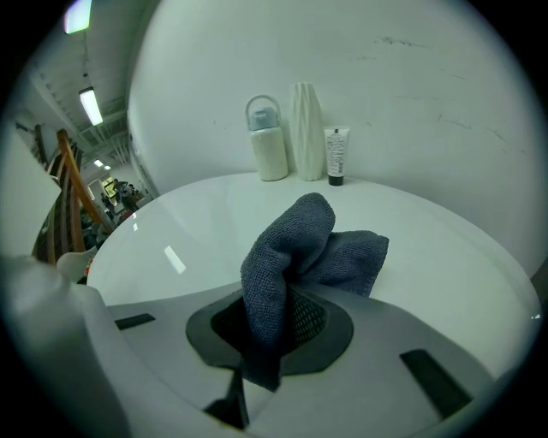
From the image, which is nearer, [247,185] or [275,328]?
[275,328]

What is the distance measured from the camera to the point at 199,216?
259 mm

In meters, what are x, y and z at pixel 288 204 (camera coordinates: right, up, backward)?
(0.027, 0.022, -0.232)

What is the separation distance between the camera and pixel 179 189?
1.656 ft

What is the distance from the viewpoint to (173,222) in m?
0.265

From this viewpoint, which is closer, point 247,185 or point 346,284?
point 346,284

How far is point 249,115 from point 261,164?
0.129 metres

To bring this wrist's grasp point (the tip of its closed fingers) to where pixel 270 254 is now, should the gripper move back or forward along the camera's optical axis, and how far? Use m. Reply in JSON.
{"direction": "back", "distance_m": 0.028}

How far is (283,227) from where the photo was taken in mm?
88

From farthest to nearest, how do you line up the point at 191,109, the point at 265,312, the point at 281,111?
the point at 191,109
the point at 281,111
the point at 265,312

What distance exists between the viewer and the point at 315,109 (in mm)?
205

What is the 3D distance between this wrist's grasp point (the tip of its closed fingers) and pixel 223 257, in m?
0.079

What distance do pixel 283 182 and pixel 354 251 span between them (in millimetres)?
260

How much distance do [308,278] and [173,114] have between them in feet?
3.317

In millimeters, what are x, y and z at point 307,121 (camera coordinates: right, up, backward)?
(66, 187, -215)

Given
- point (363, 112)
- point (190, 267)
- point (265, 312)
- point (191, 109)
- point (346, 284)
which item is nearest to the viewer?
point (265, 312)

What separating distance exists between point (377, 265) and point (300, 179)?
0.266 meters

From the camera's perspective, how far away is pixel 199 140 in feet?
1.731

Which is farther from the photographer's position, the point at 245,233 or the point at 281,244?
the point at 245,233

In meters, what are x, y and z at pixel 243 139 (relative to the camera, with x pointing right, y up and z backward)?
(-0.103, 0.262, -0.397)

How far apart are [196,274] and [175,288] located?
3.5 cm

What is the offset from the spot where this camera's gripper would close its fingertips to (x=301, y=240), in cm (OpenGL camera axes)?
(2.7, 3.6, 1.7)

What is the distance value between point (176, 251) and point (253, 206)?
16.0 cm

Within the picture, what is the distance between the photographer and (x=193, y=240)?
198 mm

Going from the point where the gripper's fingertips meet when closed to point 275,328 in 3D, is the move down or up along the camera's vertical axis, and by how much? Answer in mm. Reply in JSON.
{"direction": "down", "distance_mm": 21}

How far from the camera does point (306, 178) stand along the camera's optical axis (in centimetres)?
30.0

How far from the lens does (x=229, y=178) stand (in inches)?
17.66
